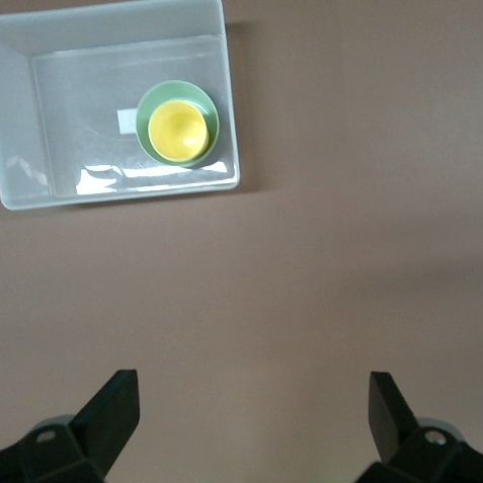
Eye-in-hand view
Not the length, the width: how wide is the bowl (m)? Format: JSON
Answer:
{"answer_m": 0.118}
Depth estimate for the bowl, please. Measure in m. Format: JSON
Answer:
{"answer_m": 0.562}
What is the distance between the camera and the cup (m)? Format: JSON
Answer:
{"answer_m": 0.527}
Tell me how far into the scene the box sits, measured from the camera. Measure in m. Format: JSON
Answer:
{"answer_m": 0.519}
